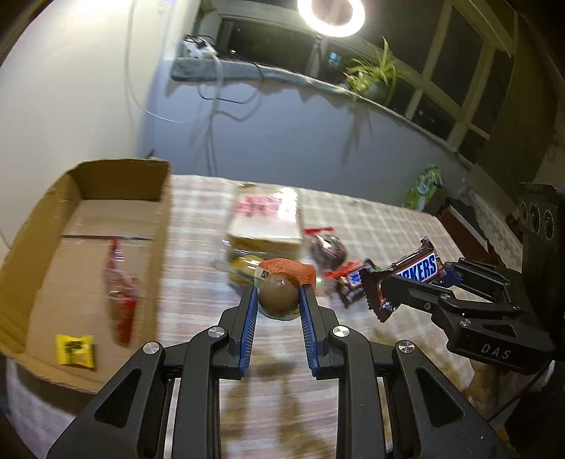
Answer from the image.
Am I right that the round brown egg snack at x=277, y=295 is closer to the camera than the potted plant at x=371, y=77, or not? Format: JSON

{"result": true}

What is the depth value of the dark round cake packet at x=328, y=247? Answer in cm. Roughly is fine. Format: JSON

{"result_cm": 25}

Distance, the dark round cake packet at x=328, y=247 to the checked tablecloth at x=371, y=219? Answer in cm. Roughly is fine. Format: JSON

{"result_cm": 18}

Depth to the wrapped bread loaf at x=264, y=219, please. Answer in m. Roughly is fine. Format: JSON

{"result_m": 0.24}

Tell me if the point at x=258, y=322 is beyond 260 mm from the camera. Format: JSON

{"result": false}

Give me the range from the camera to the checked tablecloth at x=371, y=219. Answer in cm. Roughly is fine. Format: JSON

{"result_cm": 38}

